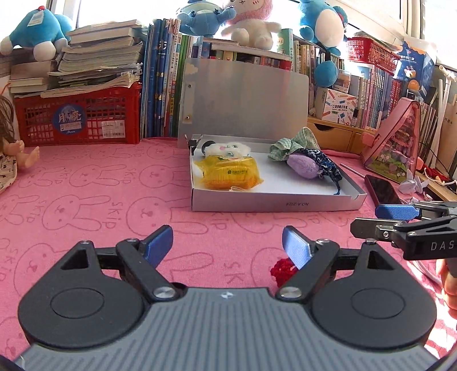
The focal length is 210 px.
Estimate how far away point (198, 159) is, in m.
0.409
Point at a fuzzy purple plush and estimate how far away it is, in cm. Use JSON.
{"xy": [303, 167], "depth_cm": 38.0}
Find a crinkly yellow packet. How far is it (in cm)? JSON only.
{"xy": [228, 173], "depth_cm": 31.4}
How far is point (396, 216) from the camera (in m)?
0.174
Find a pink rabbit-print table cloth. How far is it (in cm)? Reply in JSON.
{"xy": [86, 183], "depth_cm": 29.9}
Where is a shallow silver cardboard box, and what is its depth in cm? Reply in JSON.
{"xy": [274, 204], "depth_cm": 29.5}
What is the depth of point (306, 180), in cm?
40.2
